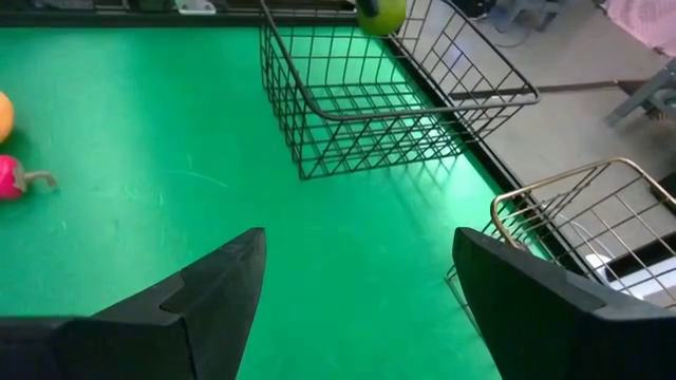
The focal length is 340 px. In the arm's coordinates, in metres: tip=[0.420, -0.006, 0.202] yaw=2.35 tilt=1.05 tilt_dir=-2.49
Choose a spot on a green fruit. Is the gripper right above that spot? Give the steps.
Green fruit: at (378, 25)
Spot straight below the gripper: (291, 374)
Offset right in the picture ≈ 0.033 m
Offset up in the picture ≈ 0.241 m
Picture right, in the arm's axes = (cos(yaw), sin(yaw)) = (cos(2.35), sin(2.35)) = (-0.703, 0.711)
Picture up, in the arm's axes = (-sin(yaw), cos(yaw)) = (-0.711, -0.703)
Move = offset right × picture right + offset up × picture up = 0.033 × (-0.703, 0.711) + 0.241 × (-0.711, -0.703) = (-0.195, -0.146) m
New position = tip + move = (0.420, -0.006) + (-0.195, -0.146) = (0.225, -0.152) m
Distance to move = √((-0.195)² + (-0.146)²) = 0.244 m
Lined up (within 0.02 m)? 0.244 ≥ 0.02, so no
